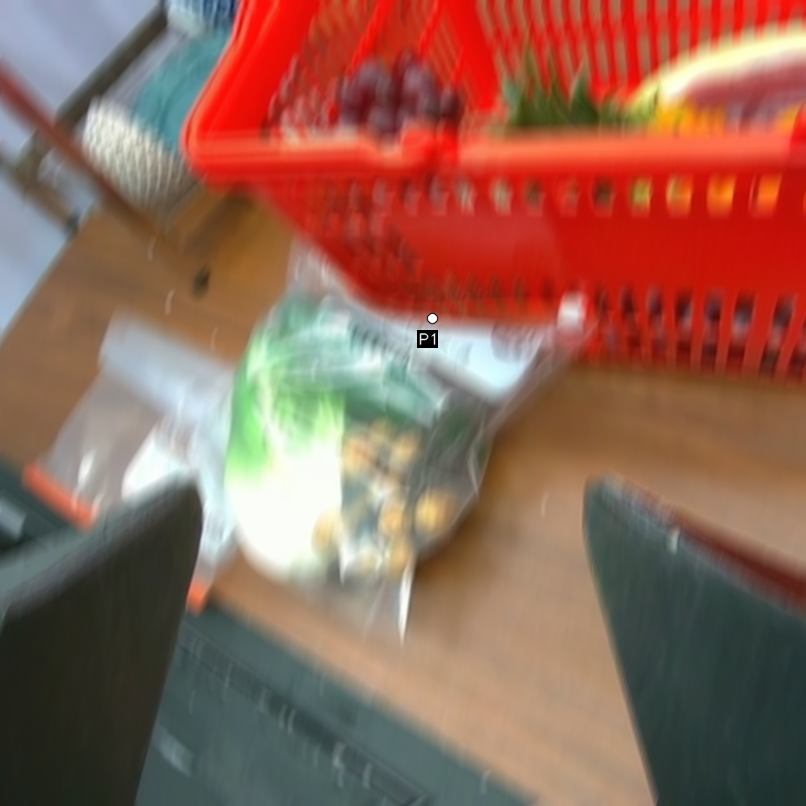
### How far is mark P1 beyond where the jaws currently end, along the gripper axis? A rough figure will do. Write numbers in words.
Two hundred twenty-six millimetres

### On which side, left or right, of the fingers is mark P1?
Right

